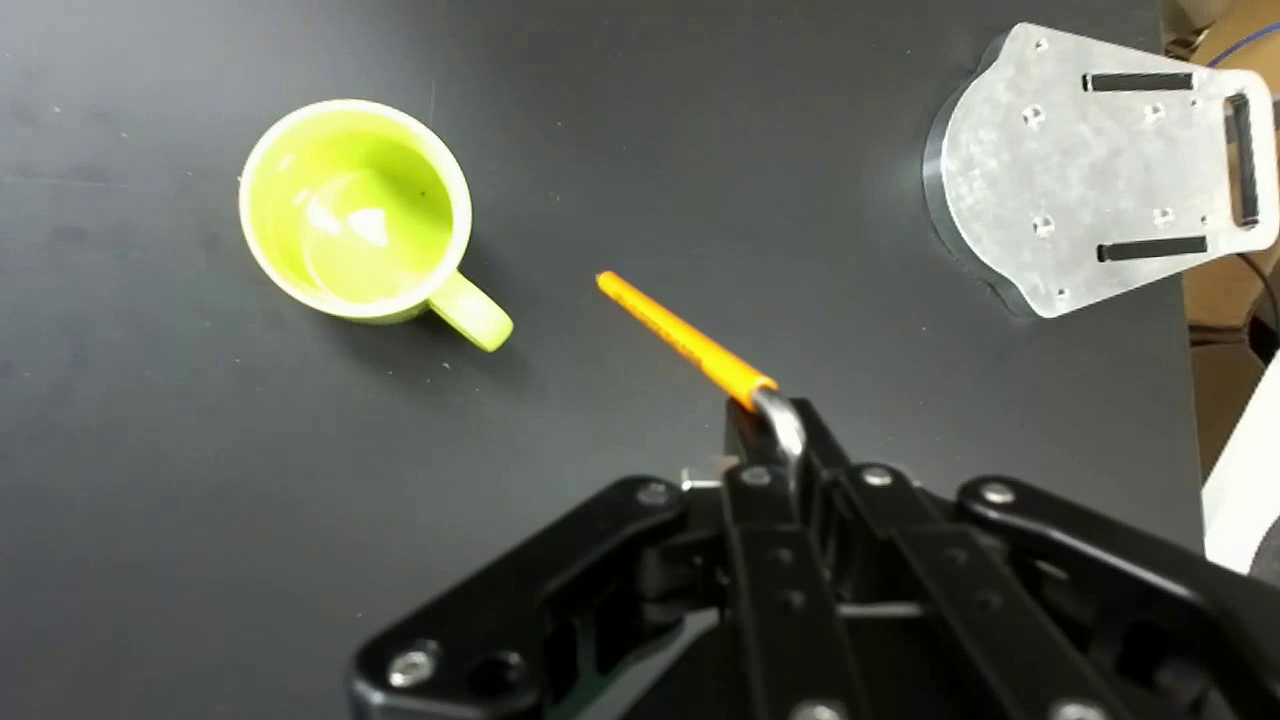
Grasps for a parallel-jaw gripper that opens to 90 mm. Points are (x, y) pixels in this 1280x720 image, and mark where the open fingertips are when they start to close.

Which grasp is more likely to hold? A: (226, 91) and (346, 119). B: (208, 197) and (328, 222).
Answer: B

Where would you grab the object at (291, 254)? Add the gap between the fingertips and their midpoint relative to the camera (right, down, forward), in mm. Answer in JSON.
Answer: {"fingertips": [[402, 231], [513, 240]], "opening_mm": 48, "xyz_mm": [-82, -57, 328]}

